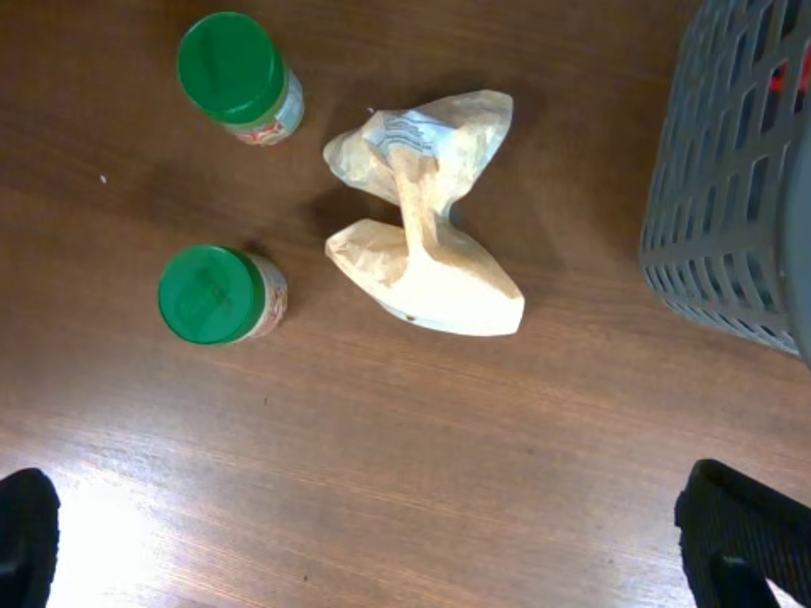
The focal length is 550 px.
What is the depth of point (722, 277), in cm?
23.4
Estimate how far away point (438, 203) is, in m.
0.375
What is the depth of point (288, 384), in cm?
43.5
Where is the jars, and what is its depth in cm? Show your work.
Pixel: (232, 76)
Endpoints: (198, 108), (281, 53)
Span in pixels = sqrt((281 - 198)^2 + (108 - 53)^2) = 100 px
Real span: about 6.5 cm
Distance from the camera = focal length * real span / span in pixels = 550 * 6.5 / 100 = 35.8 cm
